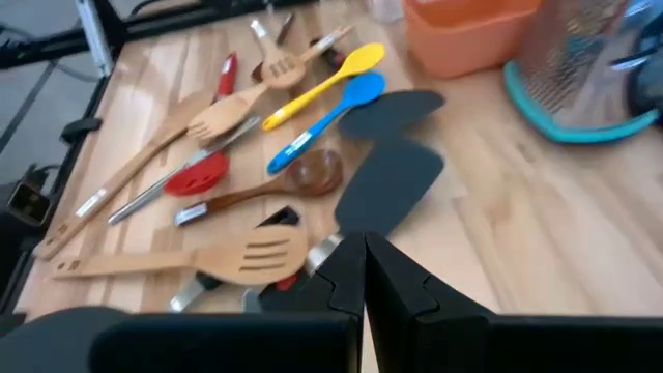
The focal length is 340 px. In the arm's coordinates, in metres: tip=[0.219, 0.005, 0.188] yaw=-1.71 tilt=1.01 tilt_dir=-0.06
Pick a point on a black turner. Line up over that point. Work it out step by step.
Black turner: at (388, 187)
Spot straight below the gripper: (379, 364)
Offset right in the picture ~ 0.024 m
Offset up in the picture ~ 0.159 m
Picture right, in the arm's axes = (cos(yaw), sin(yaw)) = (cos(-1.71), sin(-1.71)) = (-0.139, -0.990)
Picture up, in the arm's axes = (-sin(yaw), cos(yaw)) = (0.990, -0.139)
Move = offset right * picture right + offset up * picture up = 0.024 * (-0.139, -0.990) + 0.159 * (0.990, -0.139) = (0.154, -0.046) m
New position = tip + move = (0.219, 0.005) + (0.154, -0.046) = (0.373, -0.041) m
Distance to move = sqrt(0.154**2 + (-0.046)**2) = 0.161 m
Lined up to begin with (within 0.02 m)? 0.161 >= 0.02, so no
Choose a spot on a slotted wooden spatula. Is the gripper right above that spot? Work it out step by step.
Slotted wooden spatula: at (239, 254)
Spot straight below the gripper: (379, 364)
Offset right in the picture ~ -0.121 m
Offset up in the picture ~ 0.089 m
Picture right, in the arm's axes = (cos(yaw), sin(yaw)) = (cos(-1.71), sin(-1.71)) = (-0.139, -0.990)
Picture up, in the arm's axes = (-sin(yaw), cos(yaw)) = (0.990, -0.139)
Move = offset right * picture right + offset up * picture up = -0.121 * (-0.139, -0.990) + 0.089 * (0.990, -0.139) = (0.105, 0.107) m
New position = tip + move = (0.219, 0.005) + (0.105, 0.107) = (0.324, 0.112) m
Distance to move = sqrt(0.105**2 + 0.107**2) = 0.150 m
Lined up (within 0.02 m)? 0.150 >= 0.02, so no
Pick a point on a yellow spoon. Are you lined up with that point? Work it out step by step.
Yellow spoon: at (332, 77)
Spot straight below the gripper: (379, 364)
Offset right in the picture ~ -0.034 m
Offset up in the picture ~ 0.353 m
Picture right, in the arm's axes = (cos(yaw), sin(yaw)) = (cos(-1.71), sin(-1.71)) = (-0.139, -0.990)
Picture up, in the arm's axes = (-sin(yaw), cos(yaw)) = (0.990, -0.139)
Move = offset right * picture right + offset up * picture up = -0.034 * (-0.139, -0.990) + 0.353 * (0.990, -0.139) = (0.354, -0.015) m
New position = tip + move = (0.219, 0.005) + (0.354, -0.015) = (0.573, -0.010) m
Distance to move = sqrt(0.354**2 + (-0.015)**2) = 0.354 m
Lined up (within 0.02 m)? 0.354 >= 0.02, so no
